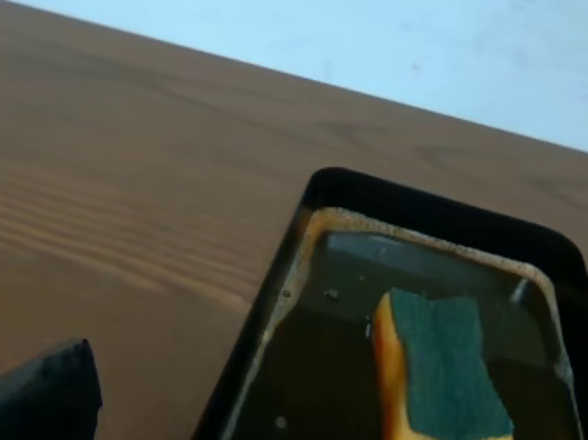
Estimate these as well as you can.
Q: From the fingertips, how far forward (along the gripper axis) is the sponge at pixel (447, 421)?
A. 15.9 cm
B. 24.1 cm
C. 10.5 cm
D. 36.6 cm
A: C.
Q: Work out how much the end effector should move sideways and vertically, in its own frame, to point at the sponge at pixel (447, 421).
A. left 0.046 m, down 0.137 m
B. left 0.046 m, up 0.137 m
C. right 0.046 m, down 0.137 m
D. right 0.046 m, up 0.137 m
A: C.
